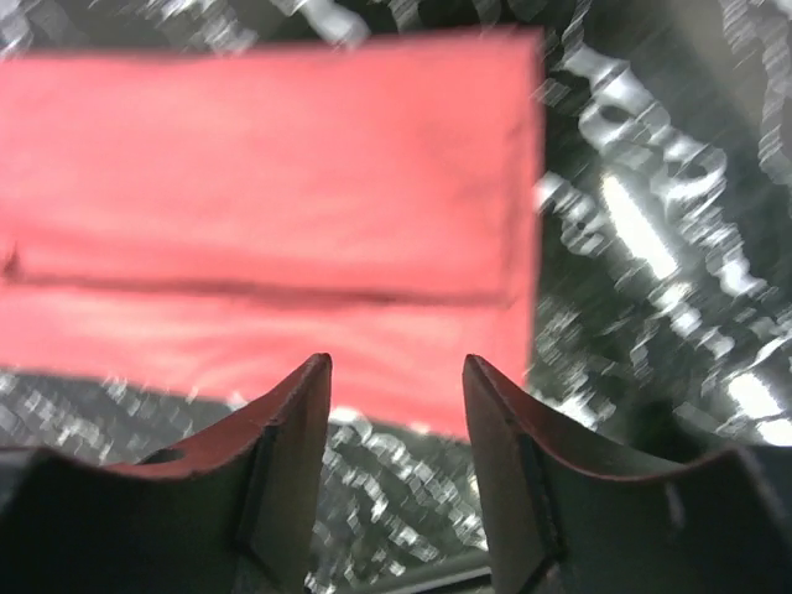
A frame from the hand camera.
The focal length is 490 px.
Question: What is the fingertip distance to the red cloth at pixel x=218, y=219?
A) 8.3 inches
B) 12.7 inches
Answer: A) 8.3 inches

